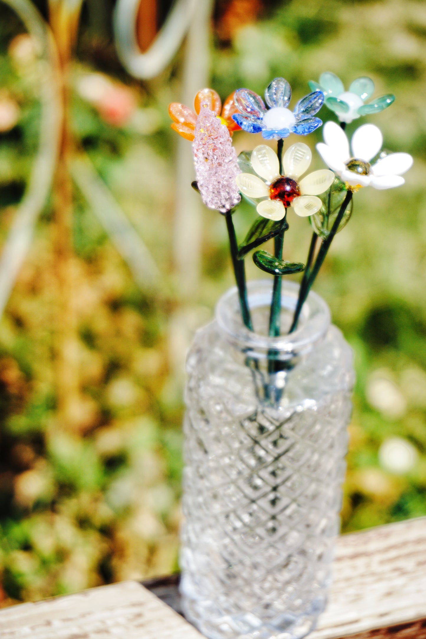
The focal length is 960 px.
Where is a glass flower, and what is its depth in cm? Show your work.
Location: (215, 161)
Edge pixels: (205, 99), (224, 211)
Apparent span = √((224 − 205)² + (211 − 99)²) = 114 px
Real span ≈ 3.0 cm
Depth = focal length × real span / apparent span = 960 × 3.0 / 114 = 25.3 cm
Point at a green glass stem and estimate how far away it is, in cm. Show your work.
Location: (318, 262)
Edge pixels: (289, 332), (350, 190)
Apparent span = √((350 − 289)² + (332 − 190)²) = 155 px
Real span ≈ 4.4 cm
Depth = focal length × real span / apparent span = 960 × 4.4 / 155 = 27.3 cm
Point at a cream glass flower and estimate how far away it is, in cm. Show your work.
Location: (285, 183)
Edge pixels: (236, 177), (328, 187)
Apparent span = √((328 − 236)² + (187 − 177)²) = 93 px
Real span ≈ 2.5 cm
Depth = focal length × real span / apparent span = 960 × 2.5 / 93 = 25.8 cm
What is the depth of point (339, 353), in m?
0.313
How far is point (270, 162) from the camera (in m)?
0.259
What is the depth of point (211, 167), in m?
0.248
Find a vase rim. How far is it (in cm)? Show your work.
Location: (266, 343)
Edge pixels: (215, 315), (329, 325)
Apparent span = √((329 − 215)² + (325 − 315)²) = 114 px
Real span ≈ 3.6 cm
Depth = focal length × real span / apparent span = 960 × 3.6 / 114 = 30.3 cm
